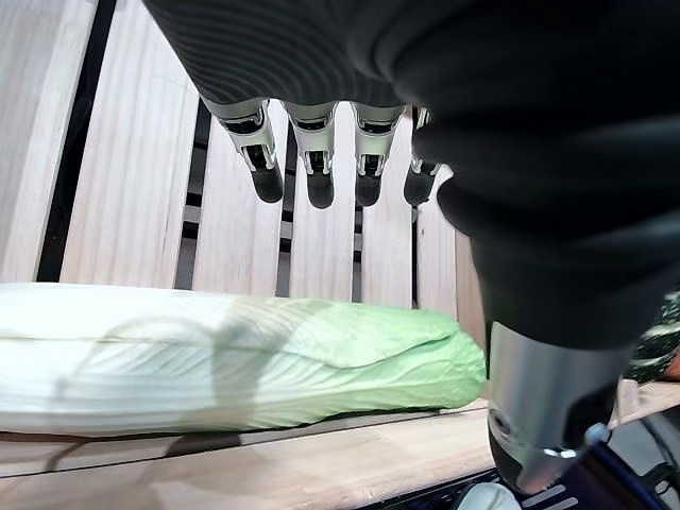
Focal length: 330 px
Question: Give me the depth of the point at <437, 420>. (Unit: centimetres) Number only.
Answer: 22.6

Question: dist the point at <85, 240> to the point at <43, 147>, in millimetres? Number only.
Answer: 65

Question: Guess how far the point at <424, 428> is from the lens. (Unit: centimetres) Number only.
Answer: 20.8

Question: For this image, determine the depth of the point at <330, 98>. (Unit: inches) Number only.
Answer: 3.5

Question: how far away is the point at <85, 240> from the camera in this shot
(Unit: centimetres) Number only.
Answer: 22.5

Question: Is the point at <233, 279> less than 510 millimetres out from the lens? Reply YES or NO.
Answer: YES.

